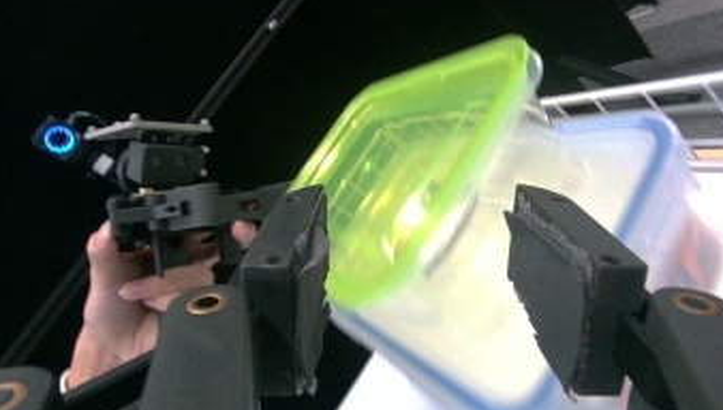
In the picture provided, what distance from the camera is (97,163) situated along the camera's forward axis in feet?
3.52

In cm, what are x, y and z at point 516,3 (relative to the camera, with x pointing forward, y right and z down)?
(135.9, 46.5, -60.6)

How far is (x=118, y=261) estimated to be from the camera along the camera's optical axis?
31.7 centimetres

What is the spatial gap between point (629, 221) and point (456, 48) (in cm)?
134.1

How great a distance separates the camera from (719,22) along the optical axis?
144.3 cm

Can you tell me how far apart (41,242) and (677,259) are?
1.22 m

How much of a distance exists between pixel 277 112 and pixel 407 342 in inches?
42.39

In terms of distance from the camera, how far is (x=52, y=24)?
39.60 inches

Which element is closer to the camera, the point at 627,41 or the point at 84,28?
the point at 84,28

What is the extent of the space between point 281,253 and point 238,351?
0.066ft

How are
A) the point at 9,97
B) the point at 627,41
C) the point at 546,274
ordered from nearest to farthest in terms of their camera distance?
the point at 546,274 → the point at 9,97 → the point at 627,41

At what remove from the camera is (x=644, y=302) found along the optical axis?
7.2 cm

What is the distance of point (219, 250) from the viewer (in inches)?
13.27

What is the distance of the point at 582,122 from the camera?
7.37 inches

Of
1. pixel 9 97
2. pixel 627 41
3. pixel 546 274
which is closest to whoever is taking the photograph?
pixel 546 274

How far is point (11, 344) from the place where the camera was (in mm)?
1050

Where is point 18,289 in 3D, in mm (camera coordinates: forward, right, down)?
(1047, -752, 185)

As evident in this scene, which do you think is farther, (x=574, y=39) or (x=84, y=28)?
(x=574, y=39)

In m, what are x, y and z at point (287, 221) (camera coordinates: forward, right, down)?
(0.091, -0.014, 0.003)

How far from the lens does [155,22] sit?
107.5cm

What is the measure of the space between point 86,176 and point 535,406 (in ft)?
3.80

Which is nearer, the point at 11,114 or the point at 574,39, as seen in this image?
the point at 11,114

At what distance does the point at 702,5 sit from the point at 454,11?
0.94 meters
